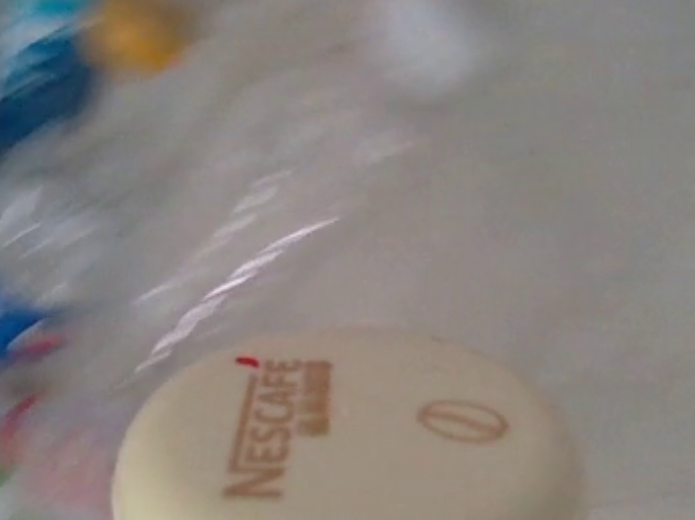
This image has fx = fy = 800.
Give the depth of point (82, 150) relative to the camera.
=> 10.9 in
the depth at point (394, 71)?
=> 9.4 in
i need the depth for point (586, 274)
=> 8.3 in
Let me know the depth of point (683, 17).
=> 7.6 in
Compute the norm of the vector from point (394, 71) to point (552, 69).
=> 1.9 in
